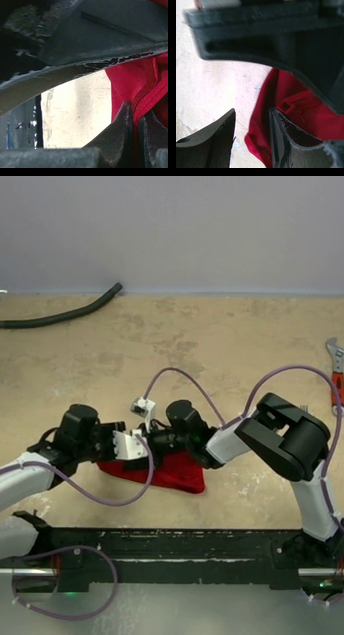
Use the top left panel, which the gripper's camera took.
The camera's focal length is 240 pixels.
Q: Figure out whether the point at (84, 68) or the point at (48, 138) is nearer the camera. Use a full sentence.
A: Between the point at (84, 68) and the point at (48, 138), the nearer to the camera turns out to be the point at (84, 68).
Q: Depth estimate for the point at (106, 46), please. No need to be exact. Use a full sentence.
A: The point at (106, 46) lies at roughly 10cm from the camera.
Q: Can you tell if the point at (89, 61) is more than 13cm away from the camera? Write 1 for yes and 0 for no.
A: 0
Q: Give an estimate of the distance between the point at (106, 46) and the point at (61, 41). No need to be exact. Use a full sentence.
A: The 3D distance between the point at (106, 46) and the point at (61, 41) comes to 2cm.
